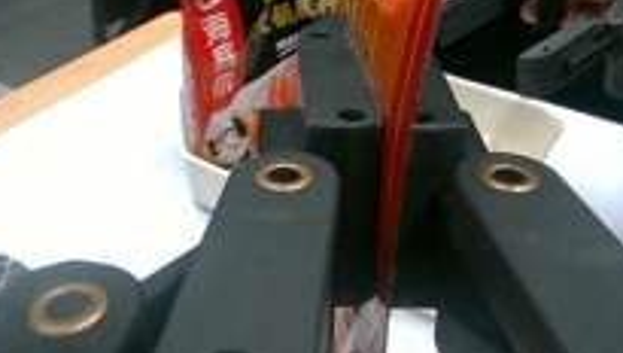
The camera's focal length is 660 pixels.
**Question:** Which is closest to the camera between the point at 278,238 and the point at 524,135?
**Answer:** the point at 278,238

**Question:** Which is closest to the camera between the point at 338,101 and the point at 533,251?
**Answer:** the point at 533,251

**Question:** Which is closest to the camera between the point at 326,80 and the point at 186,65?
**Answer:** the point at 326,80

